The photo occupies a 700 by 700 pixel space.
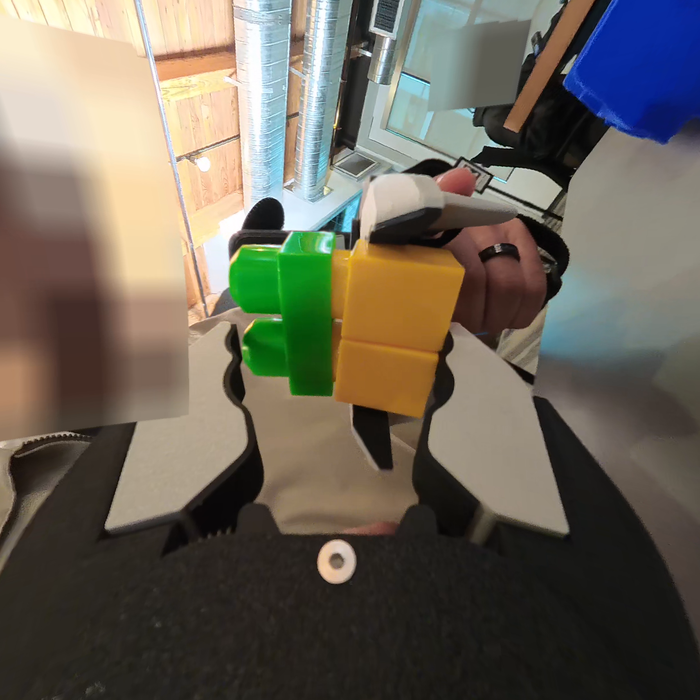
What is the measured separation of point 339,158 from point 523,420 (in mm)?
5402

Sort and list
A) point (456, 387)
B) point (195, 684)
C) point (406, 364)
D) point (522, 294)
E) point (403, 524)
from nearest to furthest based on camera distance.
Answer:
point (195, 684), point (403, 524), point (456, 387), point (406, 364), point (522, 294)

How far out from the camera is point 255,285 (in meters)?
0.112

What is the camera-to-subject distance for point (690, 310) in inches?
6.03

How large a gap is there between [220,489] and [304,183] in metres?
4.189

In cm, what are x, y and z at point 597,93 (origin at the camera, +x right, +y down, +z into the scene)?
(16.0, -16.7, 20.6)

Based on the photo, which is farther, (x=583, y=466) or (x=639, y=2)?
(x=639, y=2)

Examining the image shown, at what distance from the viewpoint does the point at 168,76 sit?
2.221 metres

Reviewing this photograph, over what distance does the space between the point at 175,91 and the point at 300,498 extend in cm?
316.7

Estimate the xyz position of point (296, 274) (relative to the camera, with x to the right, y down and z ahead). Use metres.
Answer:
(-0.019, -0.026, 0.107)

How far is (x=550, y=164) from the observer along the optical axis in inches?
67.92

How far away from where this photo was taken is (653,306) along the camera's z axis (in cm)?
17.9

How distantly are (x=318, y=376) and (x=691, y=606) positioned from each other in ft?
0.429

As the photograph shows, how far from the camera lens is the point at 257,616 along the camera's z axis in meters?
0.044

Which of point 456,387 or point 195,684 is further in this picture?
point 456,387

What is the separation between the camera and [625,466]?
5.50 inches

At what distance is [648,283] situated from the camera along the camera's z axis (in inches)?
7.63

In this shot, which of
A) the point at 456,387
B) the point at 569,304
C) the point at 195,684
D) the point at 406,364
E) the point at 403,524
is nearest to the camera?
the point at 195,684

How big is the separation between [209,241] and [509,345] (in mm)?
3325

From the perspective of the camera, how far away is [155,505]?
0.197ft

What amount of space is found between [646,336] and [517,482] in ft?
0.539

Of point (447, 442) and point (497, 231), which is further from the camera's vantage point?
point (497, 231)

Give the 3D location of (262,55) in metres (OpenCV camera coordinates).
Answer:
(-0.676, -2.251, 2.332)
